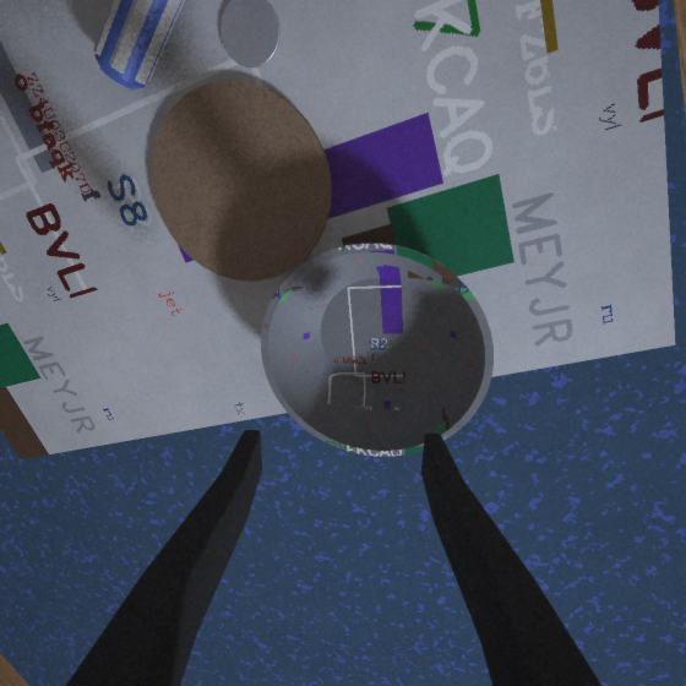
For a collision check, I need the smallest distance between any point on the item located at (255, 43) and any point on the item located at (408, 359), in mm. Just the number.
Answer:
81
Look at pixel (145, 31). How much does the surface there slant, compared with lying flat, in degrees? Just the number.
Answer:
53
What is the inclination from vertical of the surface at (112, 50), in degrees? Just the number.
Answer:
82
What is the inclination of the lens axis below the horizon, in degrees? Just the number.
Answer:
64
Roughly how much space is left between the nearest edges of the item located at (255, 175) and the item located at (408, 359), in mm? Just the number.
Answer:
14
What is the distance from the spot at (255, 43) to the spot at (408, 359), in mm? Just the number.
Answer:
151
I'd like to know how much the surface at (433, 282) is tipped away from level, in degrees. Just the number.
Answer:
52
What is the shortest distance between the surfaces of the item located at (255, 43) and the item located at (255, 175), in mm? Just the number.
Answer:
5
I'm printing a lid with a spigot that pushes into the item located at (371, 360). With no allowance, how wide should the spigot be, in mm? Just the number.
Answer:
94
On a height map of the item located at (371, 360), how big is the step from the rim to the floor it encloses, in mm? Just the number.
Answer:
27
